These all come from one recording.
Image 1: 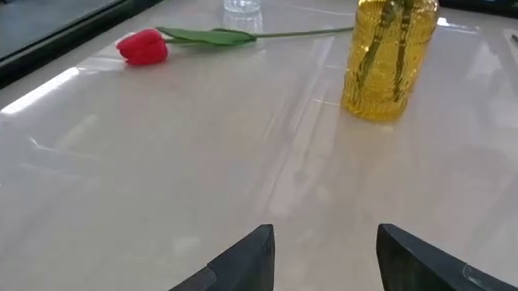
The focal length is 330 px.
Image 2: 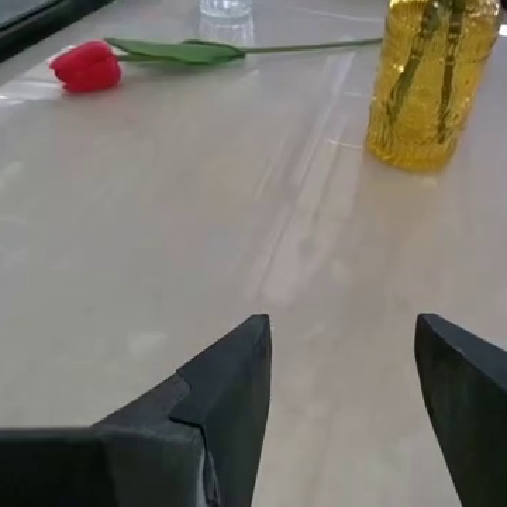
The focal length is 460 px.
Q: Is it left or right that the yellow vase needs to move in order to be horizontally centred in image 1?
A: Left.
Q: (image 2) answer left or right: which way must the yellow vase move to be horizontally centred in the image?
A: Left.
